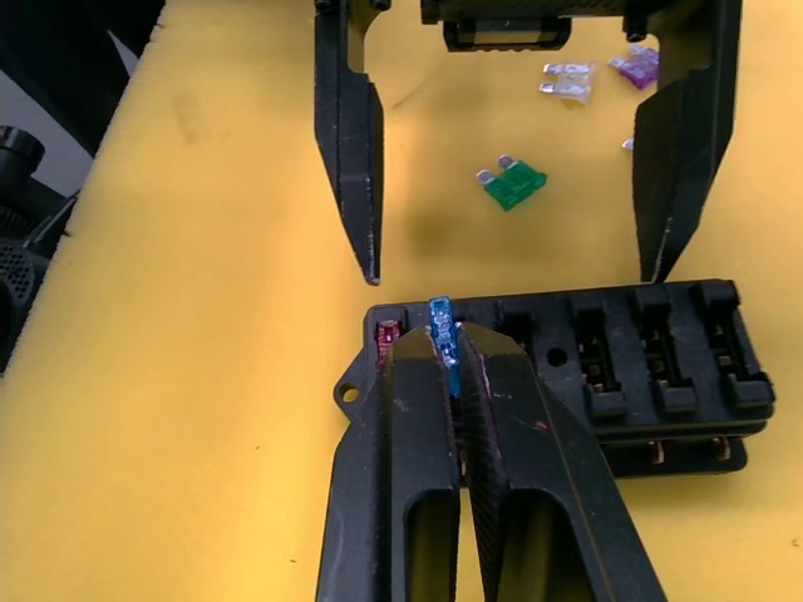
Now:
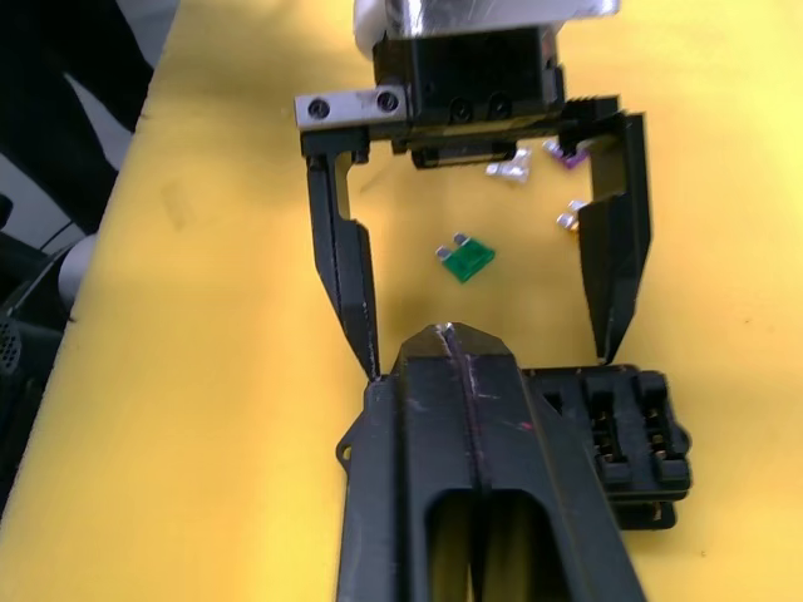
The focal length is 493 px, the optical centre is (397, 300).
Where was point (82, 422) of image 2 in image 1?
[70, 339]
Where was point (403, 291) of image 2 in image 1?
[433, 209]
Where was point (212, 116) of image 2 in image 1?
[233, 25]
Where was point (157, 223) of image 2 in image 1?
[166, 135]
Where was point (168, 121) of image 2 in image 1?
[186, 30]
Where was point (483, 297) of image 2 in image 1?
[529, 224]
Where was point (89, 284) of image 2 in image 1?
[87, 196]
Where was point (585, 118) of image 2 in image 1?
out of view
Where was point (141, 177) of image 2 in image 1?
[152, 87]
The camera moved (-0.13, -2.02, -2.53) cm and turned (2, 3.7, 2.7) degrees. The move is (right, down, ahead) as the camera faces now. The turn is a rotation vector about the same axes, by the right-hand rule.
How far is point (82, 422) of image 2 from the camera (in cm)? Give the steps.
In image 1: (70, 339)
Lens distortion: small
With the camera's turn undone = (70, 339) rotated by (-2, -3.7, -2.7) degrees = (23, 376)
Parallax in x = 23 − 82 = -59 px
Pixels from centre = 23 − 397 = -374 px
Depth = (focal length × move right − pixels from centre × move ahead) ÷ parallax = (493 × (-0.13) − (-374) × (-2.53)) ÷ (-59) = (-64.09 − 946.22) ÷ (-59) = -1010.31 ÷ (-59) = 17.1 cm
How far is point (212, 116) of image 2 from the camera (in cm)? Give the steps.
In image 1: (233, 25)
Lens distortion: small
With the camera's turn undone = (233, 25) rotated by (-2, -3.7, -2.7) degrees = (188, 49)
Parallax in y = 49 − 116 = -67 px
Pixels from centre = 49 − 300 = -251 px
Depth = (focal length × move down − pixels from centre × move ahead) ÷ parallax = (493 × (-2.02) − (-251) × (-2.53)) ÷ (-67) = (-995.86 − 635.03) ÷ (-67) = -1630.89 ÷ (-67) = 24.3 cm
